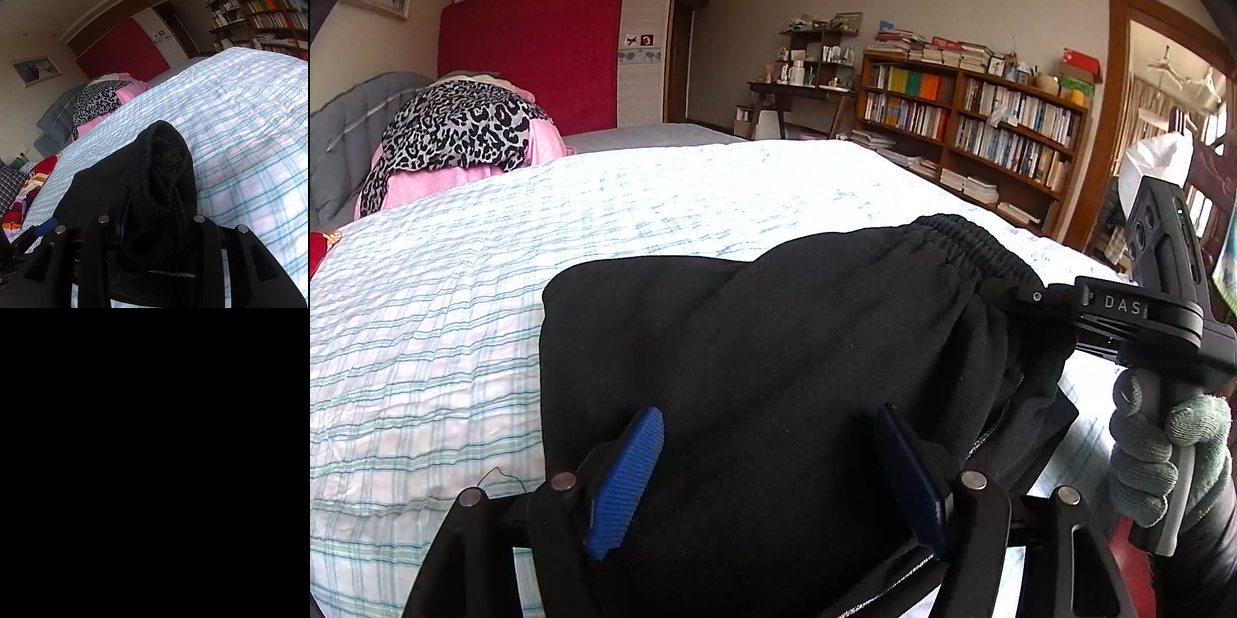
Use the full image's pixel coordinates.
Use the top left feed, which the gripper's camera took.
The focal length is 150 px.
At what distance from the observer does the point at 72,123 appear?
1691 mm

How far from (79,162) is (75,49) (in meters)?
4.08

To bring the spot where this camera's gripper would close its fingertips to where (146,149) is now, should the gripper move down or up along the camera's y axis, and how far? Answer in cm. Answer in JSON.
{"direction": "up", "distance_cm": 4.1}

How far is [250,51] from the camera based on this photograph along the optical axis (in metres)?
0.39

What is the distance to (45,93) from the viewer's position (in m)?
1.66

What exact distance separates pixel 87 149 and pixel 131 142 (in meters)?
0.36

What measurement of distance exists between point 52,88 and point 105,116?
1.70 metres

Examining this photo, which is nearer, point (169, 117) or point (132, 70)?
point (169, 117)

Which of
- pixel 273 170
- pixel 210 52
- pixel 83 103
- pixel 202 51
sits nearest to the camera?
pixel 273 170

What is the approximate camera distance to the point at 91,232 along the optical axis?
6.3 centimetres

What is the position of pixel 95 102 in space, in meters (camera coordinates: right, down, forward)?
(-0.489, -0.436, 1.093)

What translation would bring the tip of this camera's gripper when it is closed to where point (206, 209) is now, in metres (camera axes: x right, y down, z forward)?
(0.056, 0.019, 0.005)

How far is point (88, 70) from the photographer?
9.997ft

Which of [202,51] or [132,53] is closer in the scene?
[132,53]

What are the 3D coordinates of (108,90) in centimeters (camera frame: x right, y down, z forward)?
(-36.7, -52.6, 107.2)

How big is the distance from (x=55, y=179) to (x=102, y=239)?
749 mm

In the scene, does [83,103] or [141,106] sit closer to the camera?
[141,106]

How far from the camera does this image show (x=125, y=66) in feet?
9.91

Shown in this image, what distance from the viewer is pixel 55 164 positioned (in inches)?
31.72

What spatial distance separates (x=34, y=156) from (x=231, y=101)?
1774mm

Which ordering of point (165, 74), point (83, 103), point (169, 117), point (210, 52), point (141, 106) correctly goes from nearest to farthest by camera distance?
point (169, 117) → point (141, 106) → point (83, 103) → point (165, 74) → point (210, 52)

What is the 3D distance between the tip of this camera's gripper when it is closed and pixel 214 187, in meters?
0.07

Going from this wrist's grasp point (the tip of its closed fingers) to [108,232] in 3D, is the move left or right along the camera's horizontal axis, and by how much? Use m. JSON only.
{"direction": "left", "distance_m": 0.023}

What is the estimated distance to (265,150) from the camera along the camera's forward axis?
132 mm

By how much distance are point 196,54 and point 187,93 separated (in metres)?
5.27

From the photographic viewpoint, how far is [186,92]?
1.484 feet

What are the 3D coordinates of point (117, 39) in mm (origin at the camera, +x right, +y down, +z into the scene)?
(-852, -2733, 2612)
